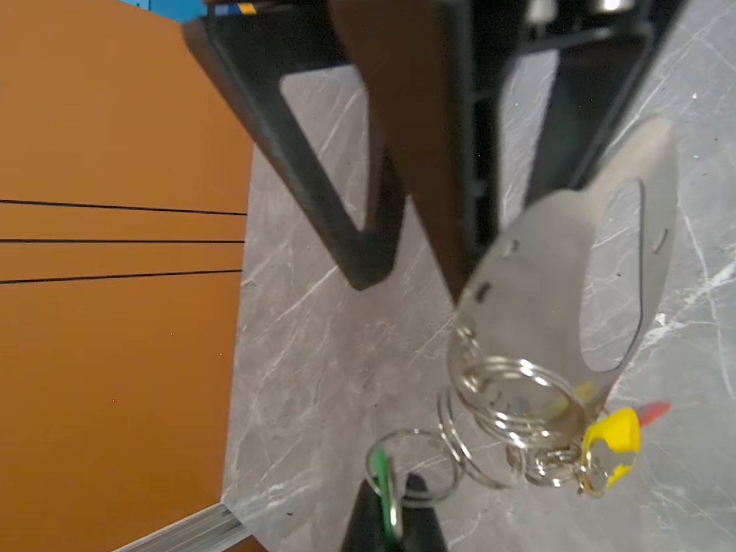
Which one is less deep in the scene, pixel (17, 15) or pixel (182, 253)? Pixel (17, 15).
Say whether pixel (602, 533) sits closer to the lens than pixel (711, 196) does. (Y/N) N.
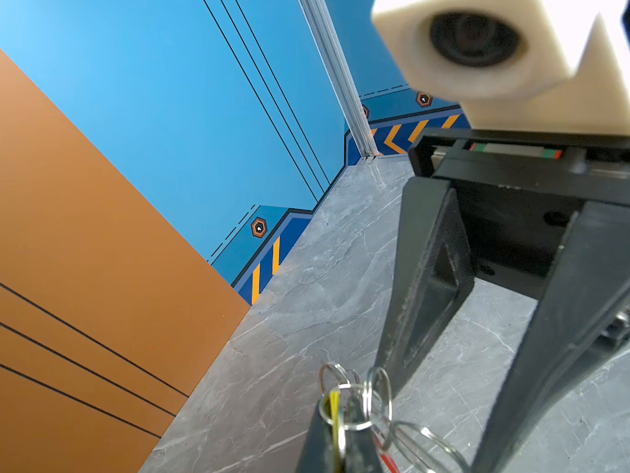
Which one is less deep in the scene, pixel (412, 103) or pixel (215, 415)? Pixel (215, 415).
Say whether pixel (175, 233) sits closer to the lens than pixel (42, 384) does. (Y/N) N.
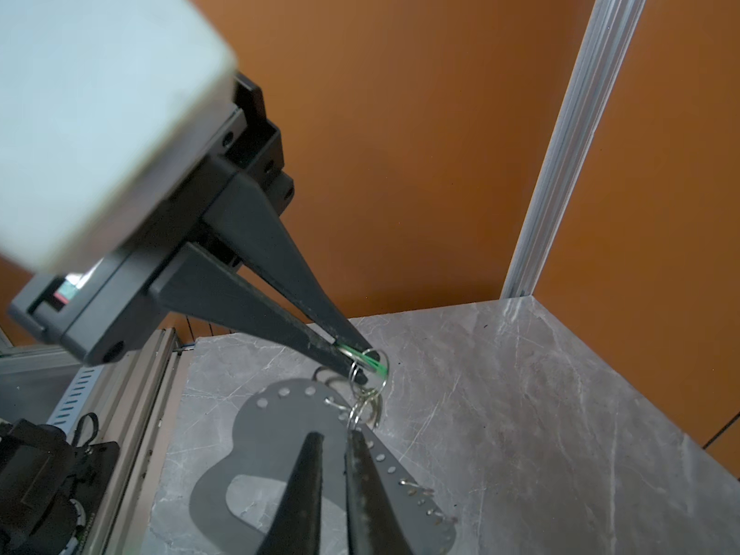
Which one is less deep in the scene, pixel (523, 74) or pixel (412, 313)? Pixel (523, 74).
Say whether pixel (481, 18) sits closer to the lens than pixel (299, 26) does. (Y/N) N.
